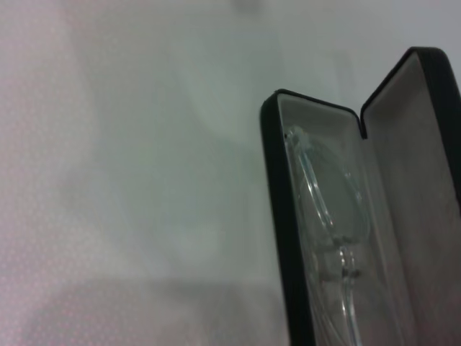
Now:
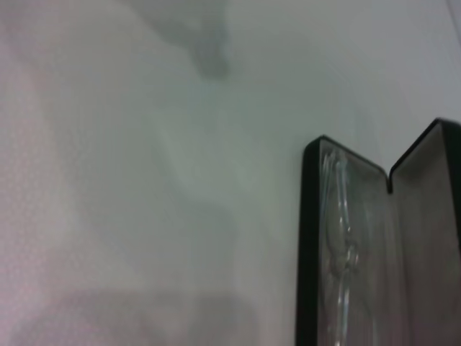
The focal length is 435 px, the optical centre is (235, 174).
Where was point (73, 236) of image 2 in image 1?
[55, 161]
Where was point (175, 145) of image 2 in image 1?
[176, 83]
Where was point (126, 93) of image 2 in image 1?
[125, 23]
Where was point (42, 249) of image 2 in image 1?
[20, 170]
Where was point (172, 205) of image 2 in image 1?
[168, 144]
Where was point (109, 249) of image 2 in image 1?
[95, 180]
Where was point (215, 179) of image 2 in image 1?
[218, 125]
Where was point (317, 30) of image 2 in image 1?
out of view
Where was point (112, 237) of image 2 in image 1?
[98, 169]
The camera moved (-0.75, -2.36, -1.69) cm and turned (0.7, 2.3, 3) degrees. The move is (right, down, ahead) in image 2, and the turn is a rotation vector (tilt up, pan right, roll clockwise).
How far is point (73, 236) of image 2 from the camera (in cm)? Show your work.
Match in image 1: (55, 161)
Lens distortion: small
Corrected for the turn = (55, 161) rotated by (-0.7, -2.3, -3) degrees = (34, 176)
Parallax in y = 176 − 236 = -60 px
Pixels from centre = 176 − 174 = 2 px
Depth = (focal length × move down − pixels from centre × move ahead) / parallax = (435 × (-2.36) − 2 × (-1.69)) / (-60) = (-1026.6 − (-3.38)) / (-60) = -1023.22 / (-60) = 17.1 cm
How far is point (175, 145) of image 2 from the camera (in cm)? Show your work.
Match in image 1: (176, 83)
Lens distortion: small
Corrected for the turn = (176, 83) rotated by (-0.7, -2.3, -3) degrees = (154, 92)
Parallax in y = 92 − 145 = -53 px
Pixels from centre = 92 − 174 = -82 px
Depth = (focal length × move down − pixels from centre × move ahead) / parallax = (435 × (-2.36) − (-82) × (-1.69)) / (-53) = (-1026.6 − 138.58) / (-53) = -1165.18 / (-53) = 22.0 cm
